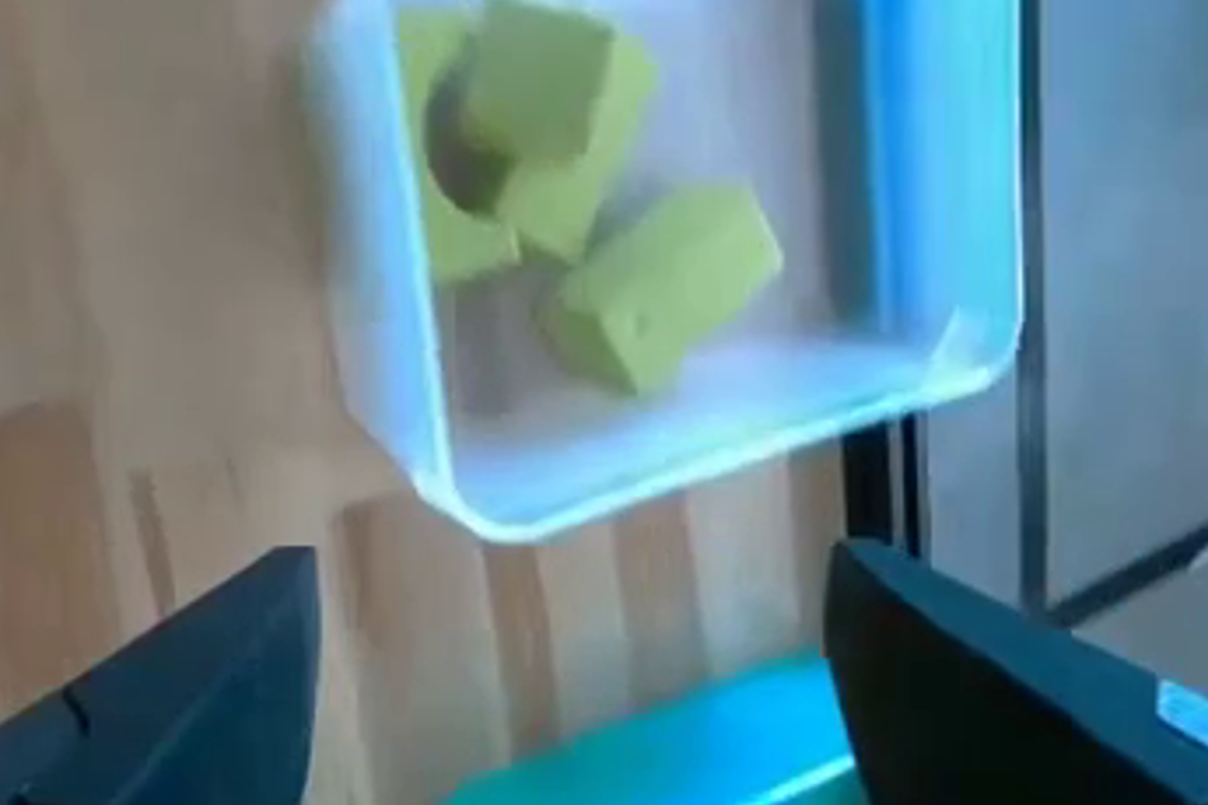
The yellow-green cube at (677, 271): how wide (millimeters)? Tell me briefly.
Roughly 37 mm.

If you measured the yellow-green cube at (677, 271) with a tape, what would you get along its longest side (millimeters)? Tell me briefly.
69 mm or so.

